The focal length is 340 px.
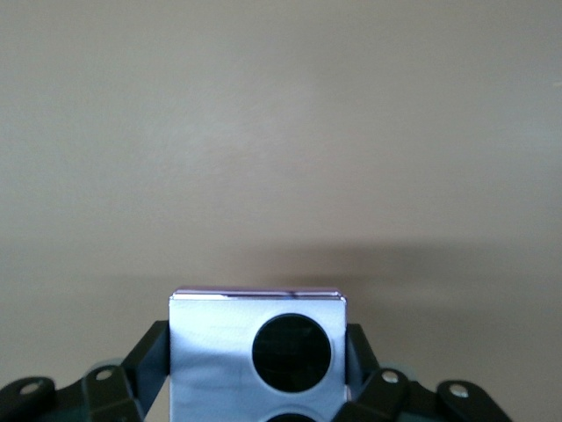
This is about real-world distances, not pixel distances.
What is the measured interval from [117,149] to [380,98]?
223 millimetres

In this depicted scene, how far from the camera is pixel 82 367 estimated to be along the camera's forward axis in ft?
0.98

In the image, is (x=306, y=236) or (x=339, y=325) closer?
(x=339, y=325)

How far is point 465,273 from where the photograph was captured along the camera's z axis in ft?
0.91

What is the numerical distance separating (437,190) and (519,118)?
0.280 feet

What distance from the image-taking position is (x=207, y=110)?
28.0cm

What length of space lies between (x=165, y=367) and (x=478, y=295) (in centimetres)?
25.0

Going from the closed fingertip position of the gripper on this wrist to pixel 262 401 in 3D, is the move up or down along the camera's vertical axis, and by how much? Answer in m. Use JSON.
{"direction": "down", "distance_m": 0.018}

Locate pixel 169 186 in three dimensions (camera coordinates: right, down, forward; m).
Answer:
(-0.096, -0.021, 0.286)

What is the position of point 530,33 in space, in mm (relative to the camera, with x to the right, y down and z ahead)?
(194, -140, 265)

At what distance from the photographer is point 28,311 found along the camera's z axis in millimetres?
298

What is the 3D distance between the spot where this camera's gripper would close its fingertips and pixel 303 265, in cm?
12.4

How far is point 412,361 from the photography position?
284mm

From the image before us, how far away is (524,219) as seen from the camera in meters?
0.27

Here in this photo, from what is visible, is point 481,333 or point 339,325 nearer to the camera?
point 339,325

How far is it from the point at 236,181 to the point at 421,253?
164 millimetres

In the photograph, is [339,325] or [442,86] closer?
[339,325]

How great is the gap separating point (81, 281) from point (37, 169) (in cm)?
10.4

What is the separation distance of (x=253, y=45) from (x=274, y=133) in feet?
0.24

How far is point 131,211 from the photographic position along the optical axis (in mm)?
288

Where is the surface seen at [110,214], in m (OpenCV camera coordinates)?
(-0.148, 0.002, 0.289)

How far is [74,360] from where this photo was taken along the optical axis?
0.30m

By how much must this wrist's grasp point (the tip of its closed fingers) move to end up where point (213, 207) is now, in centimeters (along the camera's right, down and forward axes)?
(-4.7, -6.4, 12.1)

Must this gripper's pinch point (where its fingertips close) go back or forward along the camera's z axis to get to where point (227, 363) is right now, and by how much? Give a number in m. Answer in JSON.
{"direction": "back", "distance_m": 0.023}

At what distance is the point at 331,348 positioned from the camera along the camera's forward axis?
0.14 meters
